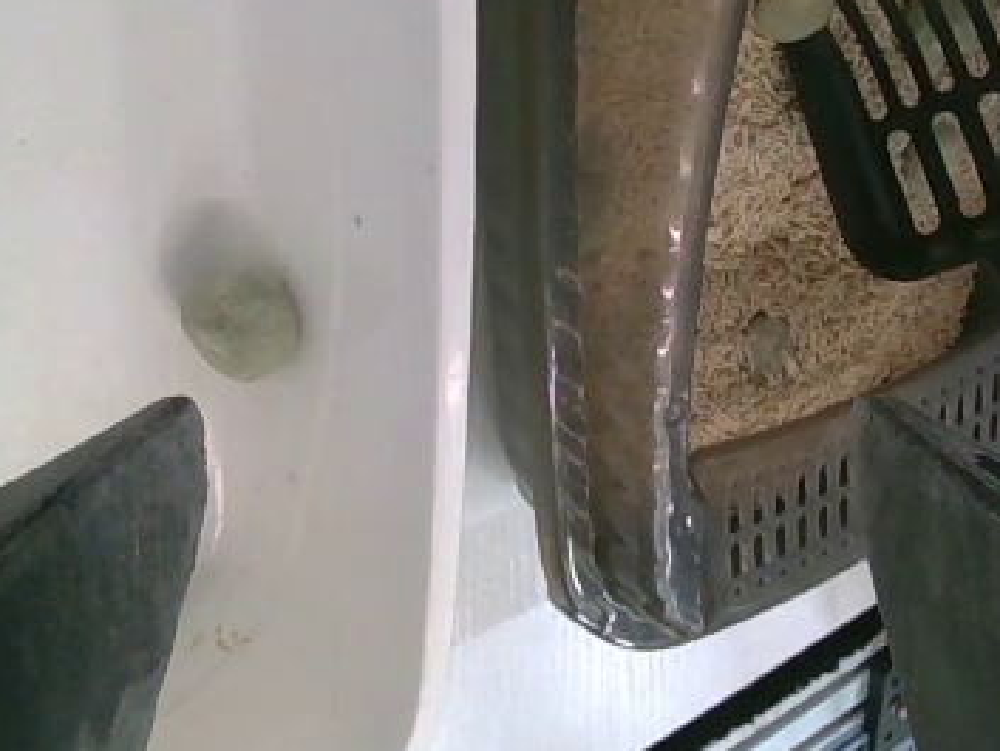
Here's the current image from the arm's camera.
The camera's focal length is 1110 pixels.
From the camera's view, which way should the black slotted scoop seen at (987,60) be slid if it is meant to get closer to the litter seen at (766,349) sideways: left or right?
=> Left.
If the black slotted scoop seen at (987,60) were pushed to the left in the image, would it end up nearer the photo's centre?
=> Yes.
Relative to the litter seen at (766,349), does the gripper go away from or toward it when sliding slightly right in the camera's view?
=> Toward.
